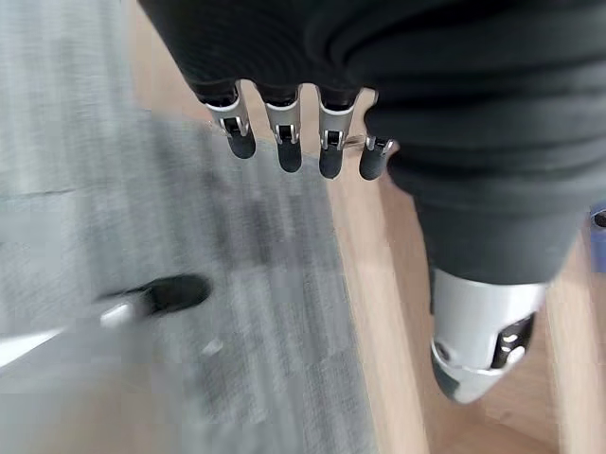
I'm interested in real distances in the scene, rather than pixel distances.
Between the spot at column 362, row 230 and the spot at column 336, row 373, the distance is 38.3 cm.
The camera sees the spot at column 548, row 252 at a depth of 6.1 cm.
In the real scene, the spot at column 533, row 293 and the spot at column 300, row 247 are separated by 69.7 cm, point to point.
